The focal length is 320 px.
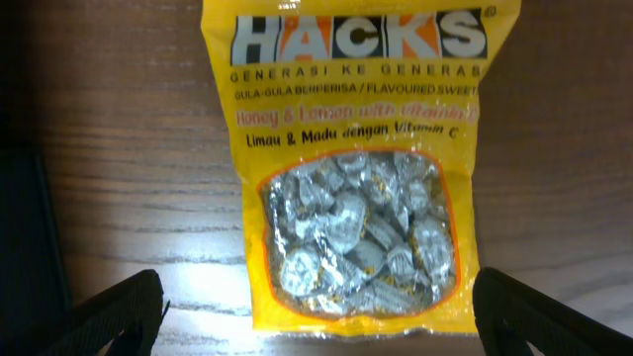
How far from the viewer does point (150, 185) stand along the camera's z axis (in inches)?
5.94

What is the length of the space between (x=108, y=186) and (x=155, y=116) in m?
0.042

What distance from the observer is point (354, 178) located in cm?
12.2

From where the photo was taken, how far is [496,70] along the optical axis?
144 mm

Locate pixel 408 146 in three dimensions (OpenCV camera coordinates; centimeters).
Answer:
(3.6, -1.1, 12.1)

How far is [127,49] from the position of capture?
137 millimetres

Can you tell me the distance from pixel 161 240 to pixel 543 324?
153mm

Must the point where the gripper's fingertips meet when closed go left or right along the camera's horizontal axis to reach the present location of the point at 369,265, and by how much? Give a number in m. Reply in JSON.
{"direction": "right", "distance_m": 0.023}

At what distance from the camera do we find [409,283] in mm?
134

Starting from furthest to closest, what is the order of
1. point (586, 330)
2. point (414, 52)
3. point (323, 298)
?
point (323, 298) → point (414, 52) → point (586, 330)

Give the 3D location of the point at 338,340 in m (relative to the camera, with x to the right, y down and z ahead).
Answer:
(0.014, 0.089, 0.172)

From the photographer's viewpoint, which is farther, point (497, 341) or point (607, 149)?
point (607, 149)

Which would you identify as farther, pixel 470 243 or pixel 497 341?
pixel 470 243

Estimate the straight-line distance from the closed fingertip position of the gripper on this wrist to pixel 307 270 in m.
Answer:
0.038

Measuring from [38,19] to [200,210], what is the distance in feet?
0.344

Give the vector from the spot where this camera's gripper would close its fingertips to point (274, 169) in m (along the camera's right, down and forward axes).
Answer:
(-0.015, -0.037, 0.028)

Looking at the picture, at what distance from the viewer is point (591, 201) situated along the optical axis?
0.520 feet

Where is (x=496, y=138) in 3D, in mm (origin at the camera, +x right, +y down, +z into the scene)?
(86, -18, 150)

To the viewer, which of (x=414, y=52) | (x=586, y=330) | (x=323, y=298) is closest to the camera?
(x=586, y=330)

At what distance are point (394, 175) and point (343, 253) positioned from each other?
0.037 metres

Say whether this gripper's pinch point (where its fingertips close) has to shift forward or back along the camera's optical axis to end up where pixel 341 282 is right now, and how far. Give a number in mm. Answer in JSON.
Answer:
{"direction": "forward", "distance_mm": 39}

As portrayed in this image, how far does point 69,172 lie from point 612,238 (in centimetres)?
27.0

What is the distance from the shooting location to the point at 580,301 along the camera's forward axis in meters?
0.171

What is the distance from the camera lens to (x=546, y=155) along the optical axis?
15.3 cm

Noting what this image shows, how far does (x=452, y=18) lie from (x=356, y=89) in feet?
0.144

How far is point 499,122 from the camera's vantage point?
149mm

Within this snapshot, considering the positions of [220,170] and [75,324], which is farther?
[220,170]
